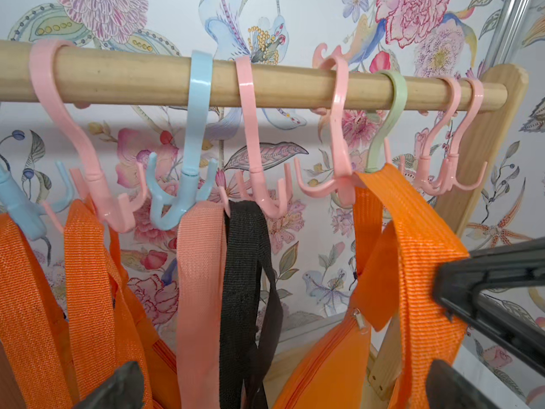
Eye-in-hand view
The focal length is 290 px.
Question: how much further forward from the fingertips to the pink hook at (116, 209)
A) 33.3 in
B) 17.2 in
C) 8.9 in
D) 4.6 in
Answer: D

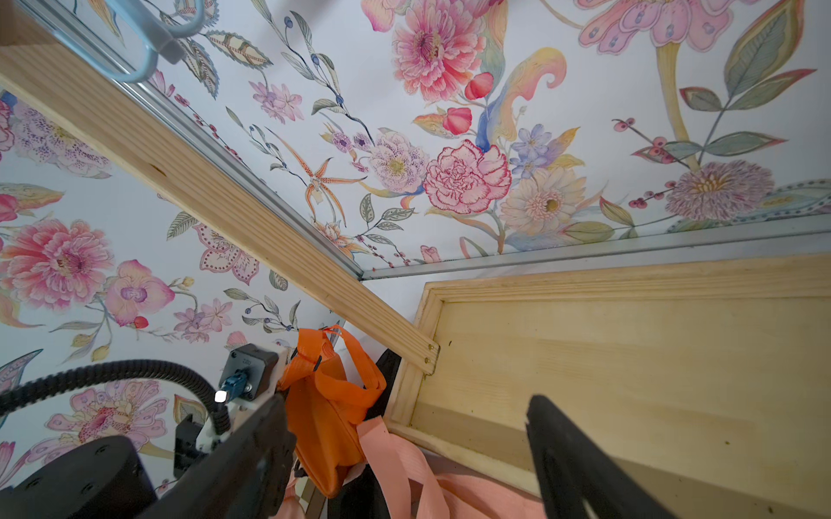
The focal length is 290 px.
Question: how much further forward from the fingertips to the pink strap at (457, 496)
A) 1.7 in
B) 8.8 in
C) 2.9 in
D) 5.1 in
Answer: D

